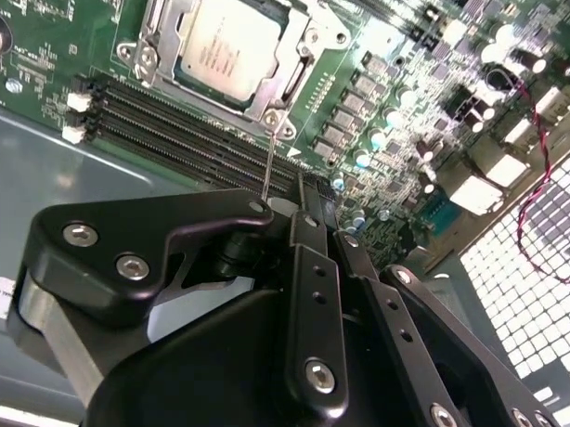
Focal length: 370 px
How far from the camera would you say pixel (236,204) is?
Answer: ~108mm
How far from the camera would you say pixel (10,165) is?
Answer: ~184mm
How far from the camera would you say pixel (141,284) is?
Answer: ~69mm
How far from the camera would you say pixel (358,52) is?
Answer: ~184mm
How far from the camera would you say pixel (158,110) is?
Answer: ~203mm
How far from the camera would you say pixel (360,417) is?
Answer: ~68mm
